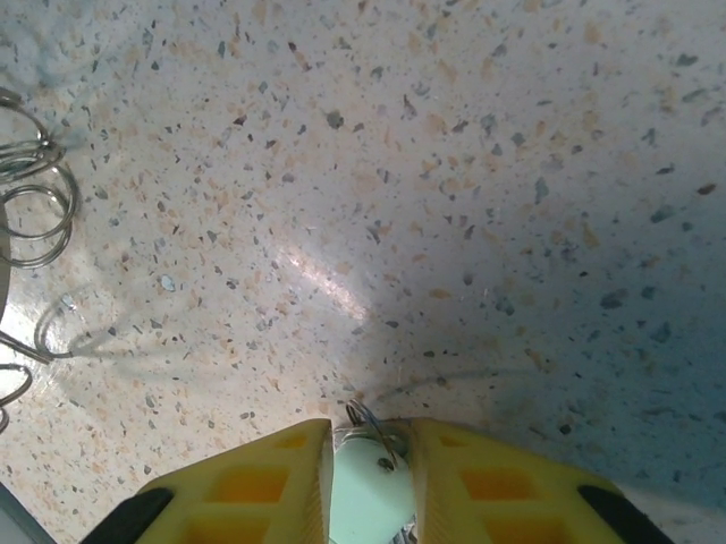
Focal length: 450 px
From where the picture was taken, the surface at (469, 406) is about 9.3 centimeters away.
Looking at the surface at (244, 280) and the surface at (641, 428), what sits nearer the lens is the surface at (641, 428).
Measured from the camera, the surface at (203, 153) is 10.3 centimeters away.
From where the picture was taken, the surface at (532, 247) is about 8.2 centimeters away.
From where the picture was taken, the surface at (259, 37) is about 9.2 centimeters away.
A straight line from the surface at (641, 428) to the surface at (244, 280) would be 8.9 centimeters long.
